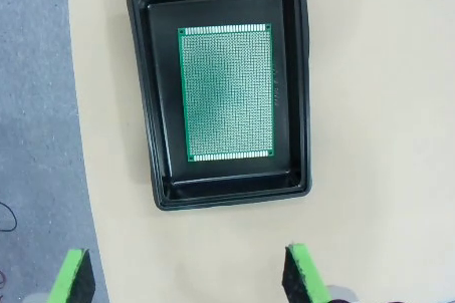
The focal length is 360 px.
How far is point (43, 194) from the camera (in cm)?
132.5
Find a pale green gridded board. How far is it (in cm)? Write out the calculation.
Location: (226, 60)
Opposite edges: (224, 26), (232, 158)
Size in pixels = sqrt((232 - 224)^2 + (158 - 26)^2) = 132 px
True size ≈ 11.9 cm
Distance = focal length * true size / size in pixels = 360 * 11.9 / 132 = 32.5 cm
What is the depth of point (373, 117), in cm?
31.8
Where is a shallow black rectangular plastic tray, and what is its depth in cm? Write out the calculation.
Location: (164, 7)
Opposite edges: (143, 97), (308, 82)
Size in pixels = sqrt((308 - 143)^2 + (97 - 82)^2) = 166 px
True size ≈ 13.4 cm
Distance = focal length * true size / size in pixels = 360 * 13.4 / 166 = 29.1 cm
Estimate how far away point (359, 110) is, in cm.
31.6
